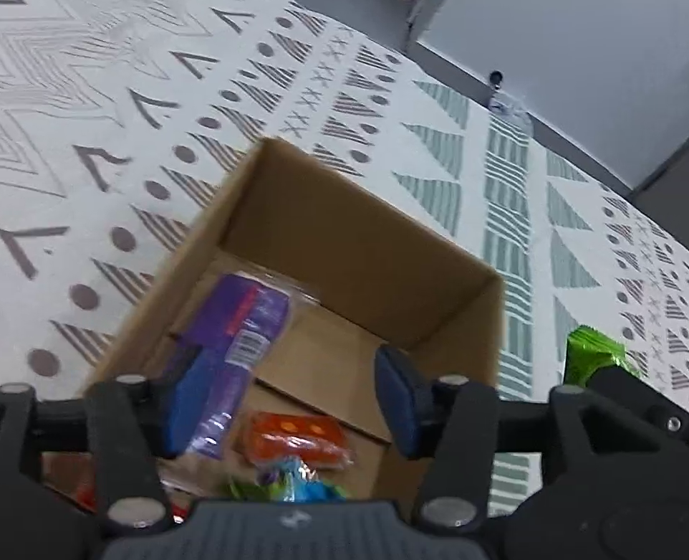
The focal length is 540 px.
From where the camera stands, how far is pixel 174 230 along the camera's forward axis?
32.2 cm

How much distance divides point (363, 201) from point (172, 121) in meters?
0.190

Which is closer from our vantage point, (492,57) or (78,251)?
(78,251)

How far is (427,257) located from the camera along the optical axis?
0.949 ft

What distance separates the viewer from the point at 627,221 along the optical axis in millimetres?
612

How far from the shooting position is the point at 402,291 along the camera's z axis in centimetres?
31.0

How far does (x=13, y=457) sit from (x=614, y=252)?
0.617 meters

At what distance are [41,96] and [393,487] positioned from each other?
0.352 metres

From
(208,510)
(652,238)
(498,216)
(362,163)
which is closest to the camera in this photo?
(208,510)

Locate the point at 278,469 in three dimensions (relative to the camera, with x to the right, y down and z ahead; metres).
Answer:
(-0.030, 0.091, 0.243)

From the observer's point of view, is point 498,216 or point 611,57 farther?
point 611,57

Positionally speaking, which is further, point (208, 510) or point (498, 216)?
point (498, 216)

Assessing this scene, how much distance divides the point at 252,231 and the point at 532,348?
0.256 metres

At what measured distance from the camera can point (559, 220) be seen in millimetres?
544

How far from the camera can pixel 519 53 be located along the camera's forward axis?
1.414 meters

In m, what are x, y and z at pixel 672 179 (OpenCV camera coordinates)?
(1.084, -0.295, 1.482)

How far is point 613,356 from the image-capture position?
18.5 cm

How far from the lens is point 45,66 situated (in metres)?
0.344

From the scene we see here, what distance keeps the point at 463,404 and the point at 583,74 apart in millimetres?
1612

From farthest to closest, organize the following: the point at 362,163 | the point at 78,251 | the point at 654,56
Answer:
the point at 654,56, the point at 362,163, the point at 78,251

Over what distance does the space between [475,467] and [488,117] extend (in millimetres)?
579

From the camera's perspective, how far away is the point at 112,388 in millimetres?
93

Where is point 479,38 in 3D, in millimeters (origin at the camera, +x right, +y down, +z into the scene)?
(410, -693, 1412)
